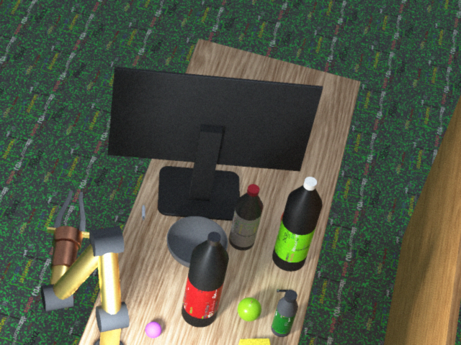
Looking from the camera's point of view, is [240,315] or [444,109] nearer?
[240,315]

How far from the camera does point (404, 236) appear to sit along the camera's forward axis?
12.901 ft

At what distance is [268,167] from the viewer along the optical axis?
301.9 centimetres

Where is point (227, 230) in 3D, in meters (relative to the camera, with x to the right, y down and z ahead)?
(-0.009, 0.153, 3.040)

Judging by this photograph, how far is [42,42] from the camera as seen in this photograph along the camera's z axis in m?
4.36

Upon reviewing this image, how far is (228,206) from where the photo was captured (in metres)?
3.08

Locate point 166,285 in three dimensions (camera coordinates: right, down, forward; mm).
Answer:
(-162, 286, 2899)

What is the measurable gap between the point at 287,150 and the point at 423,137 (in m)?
1.45

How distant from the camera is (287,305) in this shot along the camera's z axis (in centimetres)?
275.6

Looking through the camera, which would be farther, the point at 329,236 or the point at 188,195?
the point at 329,236

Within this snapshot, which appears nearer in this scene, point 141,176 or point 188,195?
point 188,195

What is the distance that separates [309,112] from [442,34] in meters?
2.00

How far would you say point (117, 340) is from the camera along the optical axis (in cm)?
265.9

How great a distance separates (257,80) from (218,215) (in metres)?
0.44

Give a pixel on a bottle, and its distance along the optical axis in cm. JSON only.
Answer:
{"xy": [285, 314], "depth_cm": 277.0}

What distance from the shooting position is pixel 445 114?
4397mm

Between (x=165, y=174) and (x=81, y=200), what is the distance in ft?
1.21

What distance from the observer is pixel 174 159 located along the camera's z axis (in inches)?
117.87
